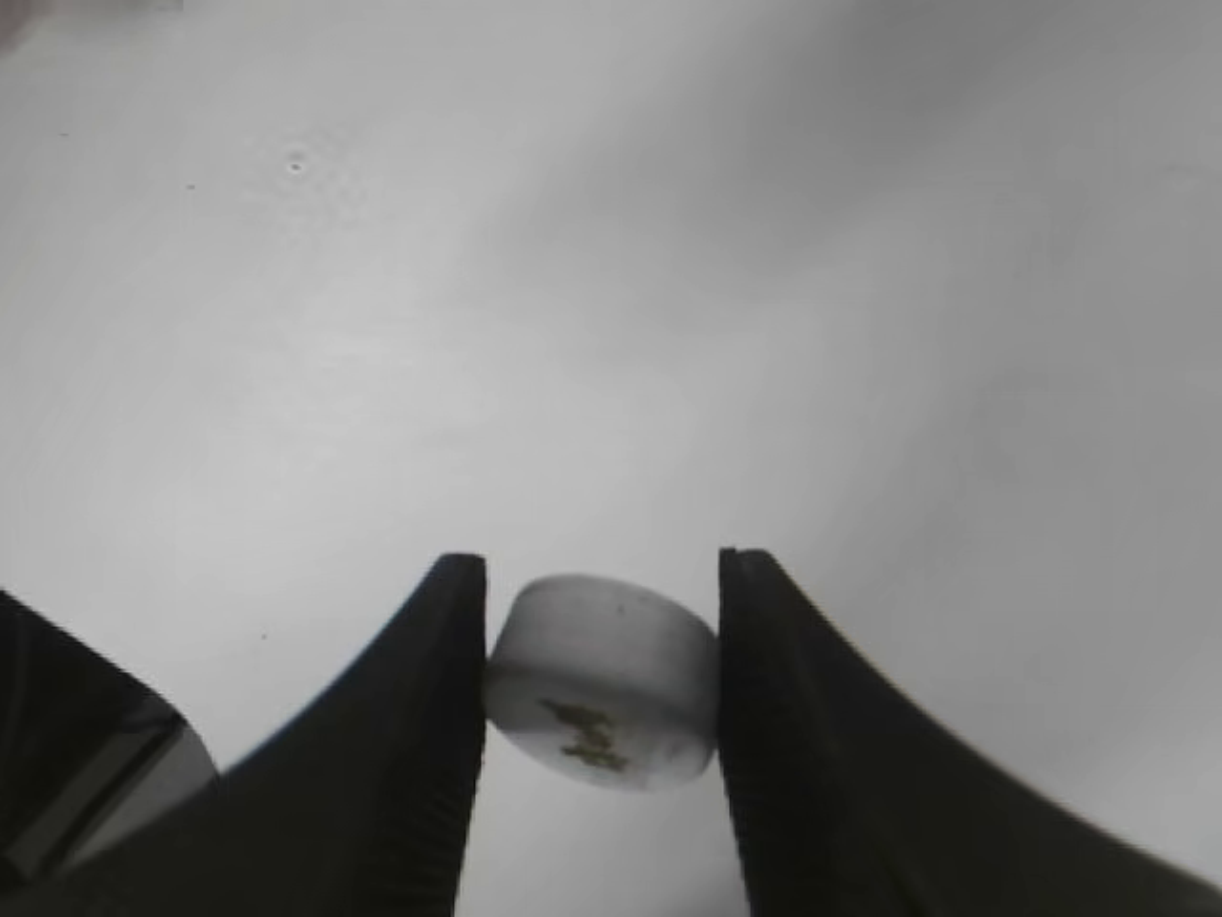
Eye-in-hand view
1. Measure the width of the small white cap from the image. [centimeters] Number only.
2.7
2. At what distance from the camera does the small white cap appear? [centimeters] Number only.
10.2
